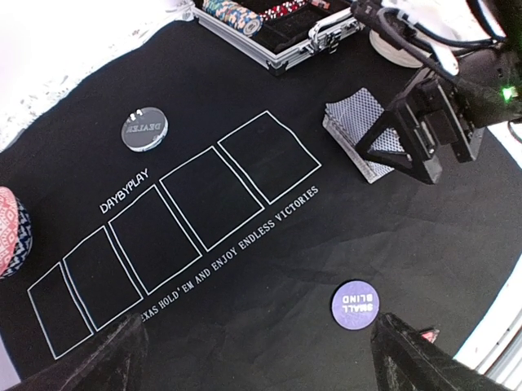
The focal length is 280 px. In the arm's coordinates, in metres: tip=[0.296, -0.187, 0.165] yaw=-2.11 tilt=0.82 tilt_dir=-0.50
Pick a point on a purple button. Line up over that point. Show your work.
Purple button: at (356, 299)
Where the gripper would land: (266, 310)
Offset right in the image ≈ 0.084 m
Offset up in the image ≈ 0.007 m
Image right, in the arm's axes = (cos(yaw), sin(yaw)) = (cos(-2.11), sin(-2.11)) = (-0.513, -0.858)
Image up, in the arm's axes = (-sin(yaw), cos(yaw)) = (0.858, -0.513)
Move = offset right × image right + offset up × image up = 0.084 × (-0.513, -0.858) + 0.007 × (0.858, -0.513) = (-0.037, -0.076) m
New position = tip + move = (0.296, -0.187) + (-0.037, -0.076) = (0.259, -0.263) m
Distance to move = √((-0.037)² + (-0.076)²) = 0.085 m
Lined up before moving (within 0.02 m)? 0.085 ≥ 0.02, so no
